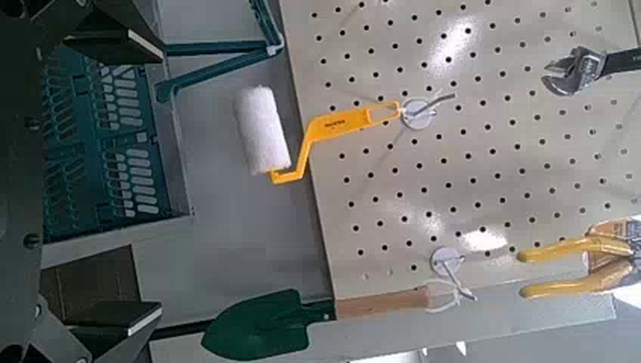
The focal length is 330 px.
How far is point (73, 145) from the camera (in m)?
0.296
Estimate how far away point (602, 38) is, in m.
0.374
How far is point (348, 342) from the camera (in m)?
0.415
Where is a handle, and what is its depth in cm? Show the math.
Position in the image: (410, 298)
Edges: (335, 310), (430, 296)
Span in pixels = sqrt((430 - 335)^2 + (310 - 296)^2) = 96 px
Physical span: about 8.7 cm
Depth = focal length * physical span / span in pixels = 330 * 8.7 / 96 = 29.9 cm
